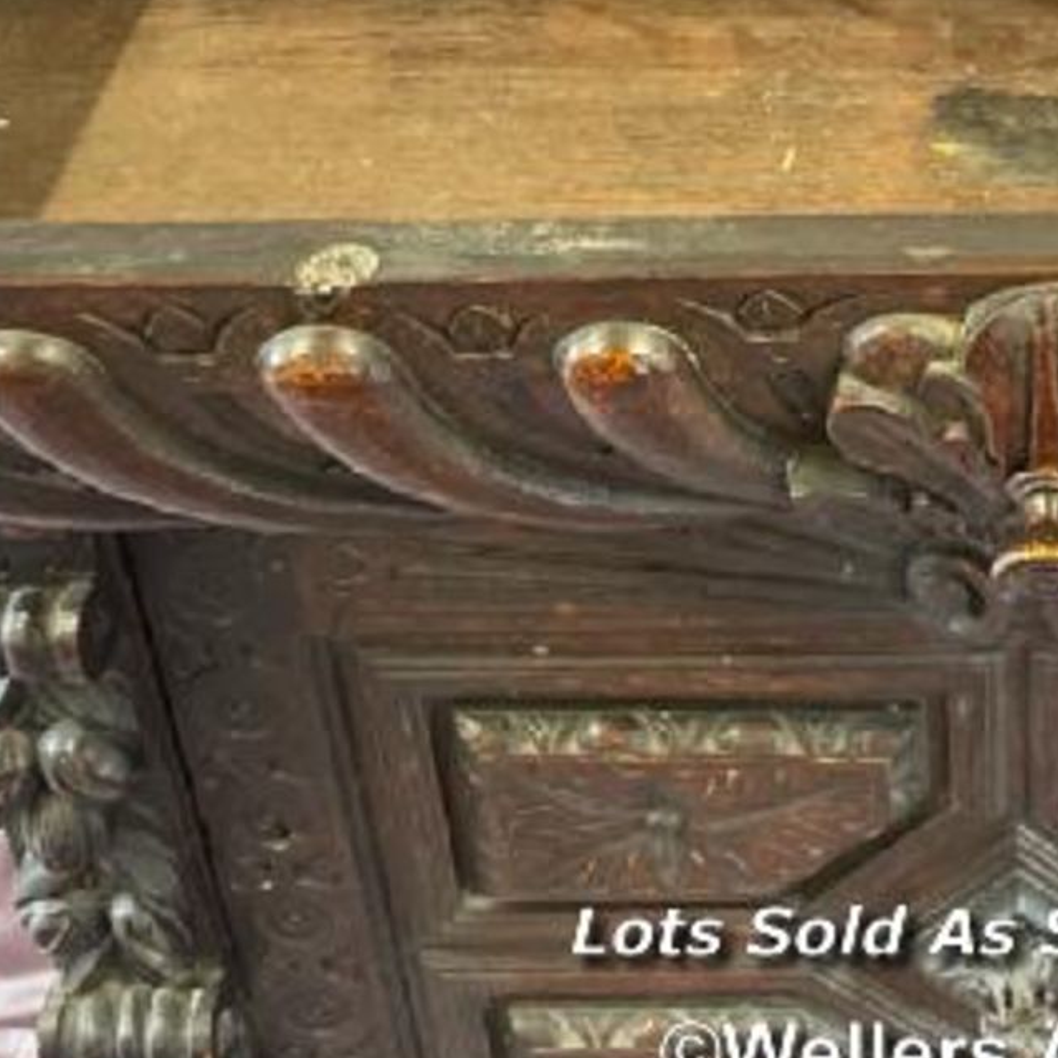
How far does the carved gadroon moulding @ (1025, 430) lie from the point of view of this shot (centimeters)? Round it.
About 89 cm.

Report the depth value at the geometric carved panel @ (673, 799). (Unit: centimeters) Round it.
About 120 cm.

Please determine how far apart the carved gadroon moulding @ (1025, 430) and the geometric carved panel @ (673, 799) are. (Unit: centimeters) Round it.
About 37 cm.

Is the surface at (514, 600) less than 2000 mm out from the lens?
Yep.

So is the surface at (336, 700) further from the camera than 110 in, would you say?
Nope.

